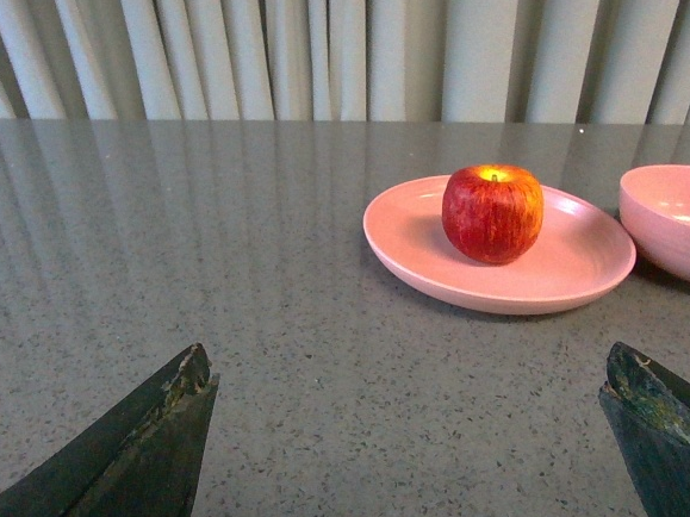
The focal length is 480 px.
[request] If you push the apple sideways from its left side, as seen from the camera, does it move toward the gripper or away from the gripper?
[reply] Away from the gripper.
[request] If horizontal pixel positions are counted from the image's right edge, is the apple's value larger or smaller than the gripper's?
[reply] Smaller.
